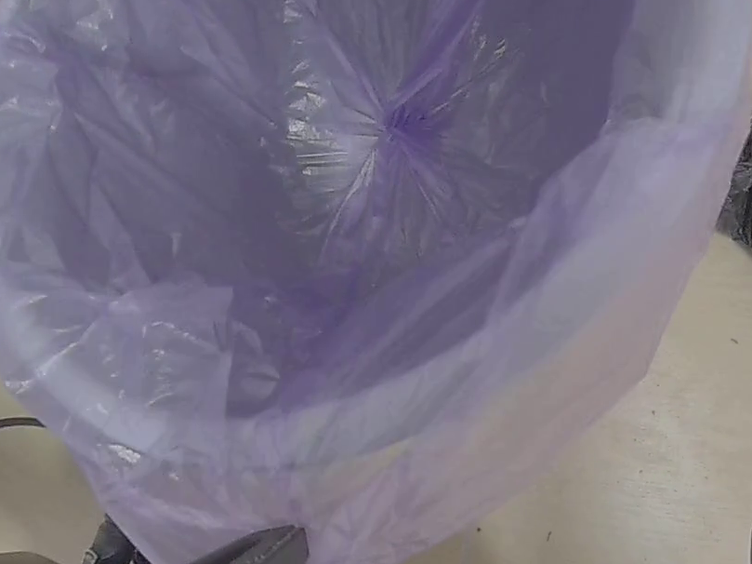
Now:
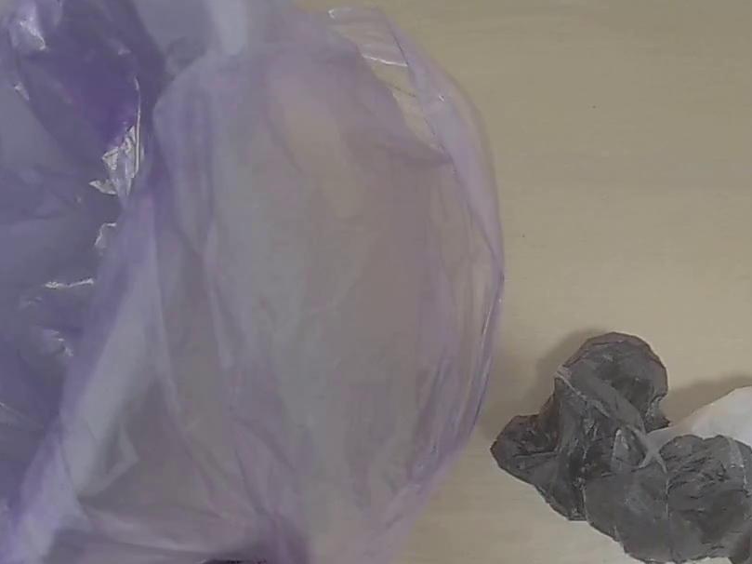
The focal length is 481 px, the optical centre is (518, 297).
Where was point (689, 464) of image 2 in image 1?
out of view
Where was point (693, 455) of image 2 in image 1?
out of view
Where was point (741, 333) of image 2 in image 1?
out of view
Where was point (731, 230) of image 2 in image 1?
out of view
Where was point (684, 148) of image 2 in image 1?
out of view
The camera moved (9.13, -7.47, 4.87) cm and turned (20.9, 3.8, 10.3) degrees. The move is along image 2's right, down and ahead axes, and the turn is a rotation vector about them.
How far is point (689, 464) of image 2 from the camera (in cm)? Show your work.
Same point in image 1: out of view, so can't triangulate
Depth by eye: about 20.4 cm
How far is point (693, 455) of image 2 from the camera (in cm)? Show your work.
Same point in image 1: out of view, so can't triangulate
Depth by eye: about 20.7 cm
